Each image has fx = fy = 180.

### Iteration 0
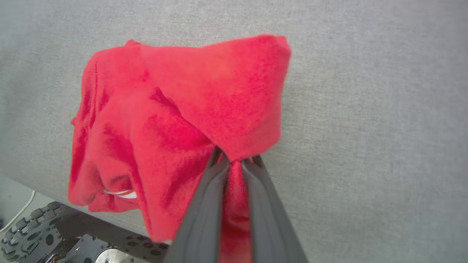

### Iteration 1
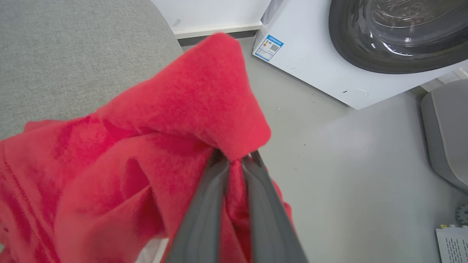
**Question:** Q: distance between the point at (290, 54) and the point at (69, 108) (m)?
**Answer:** It's about 0.610m.

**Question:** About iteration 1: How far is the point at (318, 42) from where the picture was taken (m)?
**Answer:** Around 0.543m.

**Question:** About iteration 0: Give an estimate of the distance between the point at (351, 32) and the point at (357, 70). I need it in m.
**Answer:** Estimated: 0.044m.

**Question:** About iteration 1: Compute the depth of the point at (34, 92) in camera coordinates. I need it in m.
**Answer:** That's 0.151m.

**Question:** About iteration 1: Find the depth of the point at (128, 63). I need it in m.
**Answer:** Somewhere near 0.198m.

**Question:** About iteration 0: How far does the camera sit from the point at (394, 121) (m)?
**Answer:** Depth: 0.158m.

